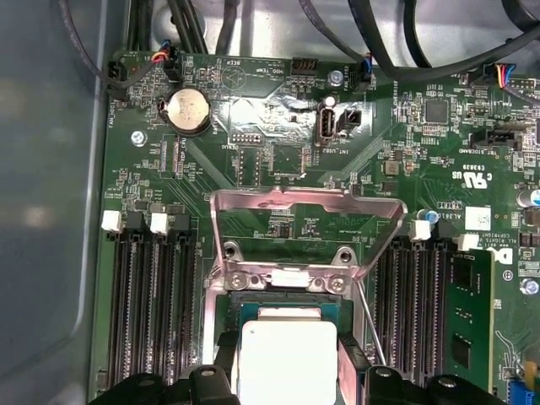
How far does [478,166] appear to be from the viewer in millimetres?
167

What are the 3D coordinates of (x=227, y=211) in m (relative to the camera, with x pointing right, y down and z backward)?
(-0.020, 0.003, -0.161)

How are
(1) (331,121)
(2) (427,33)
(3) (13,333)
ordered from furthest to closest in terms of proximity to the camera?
(2) (427,33) → (1) (331,121) → (3) (13,333)

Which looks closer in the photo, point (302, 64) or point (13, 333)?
point (13, 333)

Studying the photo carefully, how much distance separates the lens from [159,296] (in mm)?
156

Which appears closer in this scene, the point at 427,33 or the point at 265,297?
the point at 265,297

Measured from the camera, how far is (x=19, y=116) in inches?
4.19

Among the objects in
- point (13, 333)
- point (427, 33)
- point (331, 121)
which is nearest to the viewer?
point (13, 333)

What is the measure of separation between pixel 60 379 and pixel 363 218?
0.150 m

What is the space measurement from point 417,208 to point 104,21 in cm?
17.6

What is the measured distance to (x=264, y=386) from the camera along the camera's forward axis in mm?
144

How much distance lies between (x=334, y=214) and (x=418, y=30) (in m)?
0.114

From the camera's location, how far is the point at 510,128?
0.545ft

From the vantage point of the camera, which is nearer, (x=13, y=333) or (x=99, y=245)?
(x=13, y=333)

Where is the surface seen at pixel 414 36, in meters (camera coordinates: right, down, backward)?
(0.076, -0.088, -0.171)

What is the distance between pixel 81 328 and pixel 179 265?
0.051 m

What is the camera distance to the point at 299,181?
0.163 metres

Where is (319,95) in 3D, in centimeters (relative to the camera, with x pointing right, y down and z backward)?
(2.5, -5.5, -16.6)

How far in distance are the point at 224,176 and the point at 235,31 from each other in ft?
0.272

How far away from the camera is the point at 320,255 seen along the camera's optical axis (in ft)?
0.530

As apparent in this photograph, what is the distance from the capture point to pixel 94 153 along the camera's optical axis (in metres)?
0.155

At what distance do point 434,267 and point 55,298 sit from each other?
16.5 centimetres

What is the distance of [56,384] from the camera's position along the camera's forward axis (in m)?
0.134
